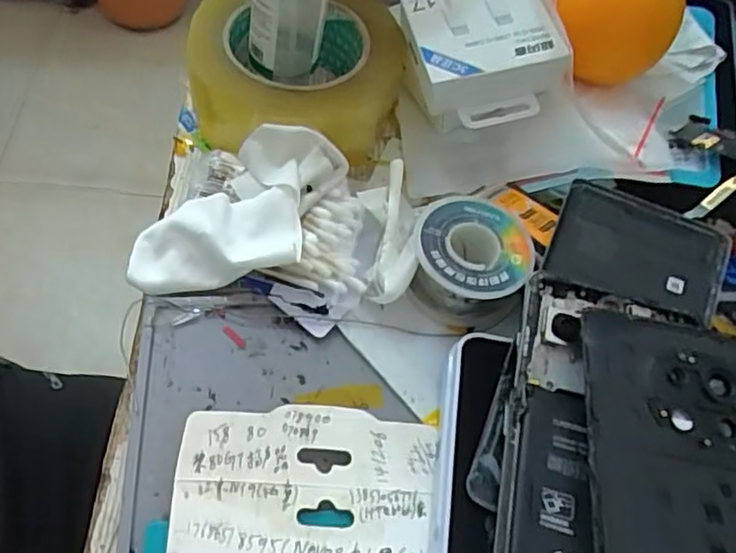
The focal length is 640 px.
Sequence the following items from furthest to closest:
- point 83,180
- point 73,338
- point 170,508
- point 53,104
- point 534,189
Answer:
point 53,104 > point 83,180 > point 73,338 > point 534,189 > point 170,508

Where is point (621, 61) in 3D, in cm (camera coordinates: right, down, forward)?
(13.7, -11.8, 37.0)

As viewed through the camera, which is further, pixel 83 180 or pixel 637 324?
pixel 83 180

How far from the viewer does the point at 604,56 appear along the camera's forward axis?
365 mm

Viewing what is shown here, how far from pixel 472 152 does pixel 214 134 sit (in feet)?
0.48

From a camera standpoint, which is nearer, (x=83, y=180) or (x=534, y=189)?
(x=534, y=189)

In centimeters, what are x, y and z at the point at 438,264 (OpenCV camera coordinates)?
(3.0, -0.6, 29.0)

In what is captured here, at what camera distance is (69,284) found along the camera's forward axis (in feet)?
3.49

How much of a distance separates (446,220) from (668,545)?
5.88 inches

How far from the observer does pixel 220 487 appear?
0.807ft

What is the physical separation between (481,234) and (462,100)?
8.3cm

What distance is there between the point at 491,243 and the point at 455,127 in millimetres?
101

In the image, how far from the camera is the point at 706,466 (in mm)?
258

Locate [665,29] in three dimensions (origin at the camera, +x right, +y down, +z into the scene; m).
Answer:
(0.157, -0.133, 0.364)

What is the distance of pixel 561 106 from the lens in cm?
36.8

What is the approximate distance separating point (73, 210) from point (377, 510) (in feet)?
3.51

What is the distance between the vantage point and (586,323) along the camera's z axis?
27.6cm

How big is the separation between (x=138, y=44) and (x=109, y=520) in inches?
53.98

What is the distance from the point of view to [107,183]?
1.20 metres

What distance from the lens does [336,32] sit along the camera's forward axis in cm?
37.7

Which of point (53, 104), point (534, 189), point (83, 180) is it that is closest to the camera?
point (534, 189)

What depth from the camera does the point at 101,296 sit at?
1061mm

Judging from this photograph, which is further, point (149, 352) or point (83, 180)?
point (83, 180)
